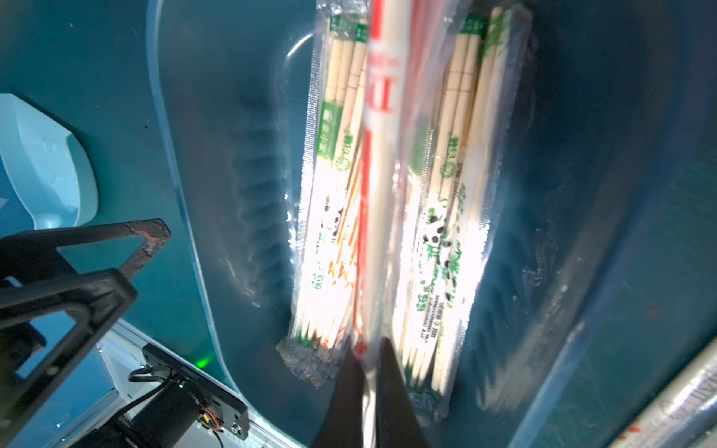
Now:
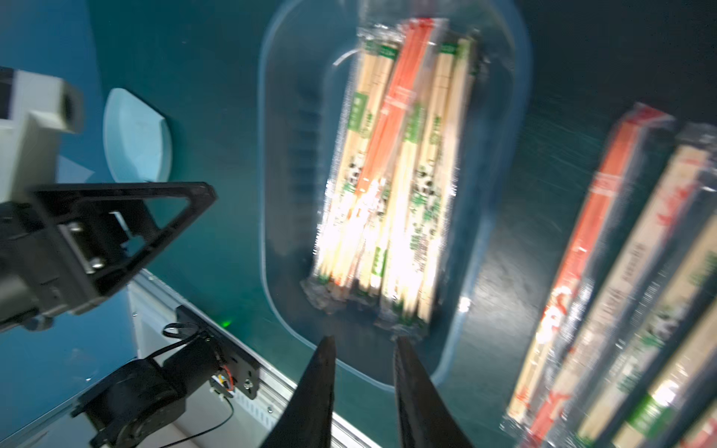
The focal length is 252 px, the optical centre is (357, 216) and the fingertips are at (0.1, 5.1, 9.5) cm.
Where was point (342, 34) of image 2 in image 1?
[293, 6]
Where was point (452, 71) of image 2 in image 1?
[478, 63]
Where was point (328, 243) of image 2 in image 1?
[305, 302]
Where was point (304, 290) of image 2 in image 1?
[281, 355]
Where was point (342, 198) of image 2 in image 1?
[318, 249]
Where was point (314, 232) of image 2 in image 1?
[288, 286]
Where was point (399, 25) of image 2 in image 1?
out of view
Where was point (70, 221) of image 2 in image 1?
out of view
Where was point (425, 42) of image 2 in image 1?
[435, 17]
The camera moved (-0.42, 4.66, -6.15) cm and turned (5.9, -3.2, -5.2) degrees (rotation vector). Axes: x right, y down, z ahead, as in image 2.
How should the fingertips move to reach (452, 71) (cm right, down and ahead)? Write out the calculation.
Same point in image 1: (478, 63)
Lens distortion: small
Corrected for the turn = (478, 63) rotated by (-5.9, 3.2, 5.2) degrees = (501, 104)
Parallax in x = 501 - 452 = 49 px
Pixels from centre = 501 - 357 = 144 px
Depth = (focal length × move right - pixels from centre × move ahead) / parallax = (252 × (-0.42) - 144 × (-6.15)) / 49 = (-105.84 - (-885.6)) / 49 = 779.76 / 49 = 15.9 cm
Right of the camera ≈ 6.1 cm
Down from the camera ≈ -8.6 cm
Offset = (right, down, depth) - fingertips = (6.1, -8.6, 15.9) - (0.1, 5.1, 9.5) = (6.0, -13.7, 6.4) cm
Is that point where the fingertips would close? no
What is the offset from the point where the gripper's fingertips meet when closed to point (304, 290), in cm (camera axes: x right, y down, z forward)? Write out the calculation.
Same point in image 1: (281, 355)
Lens distortion: small
Corrected for the turn = (281, 355) rotated by (-5.9, 3.2, 5.2) degrees = (278, 381)
Parallax in y = 381 - 290 = 91 px
Pixels from centre = 381 - 216 = 165 px
Depth = (focal length × move down - pixels from centre × move ahead) / parallax = (252 × 4.66 - 165 × (-6.15)) / 91 = (1174.32 - (-1014.75)) / 91 = 2189.07 / 91 = 24.1 cm
Right of the camera ≈ -5.1 cm
Down from the camera ≈ 6.6 cm
Offset = (right, down, depth) - fingertips = (-5.1, 6.6, 24.1) - (0.1, 5.1, 9.5) = (-5.2, 1.5, 14.6) cm
Is that point where the fingertips would close? no
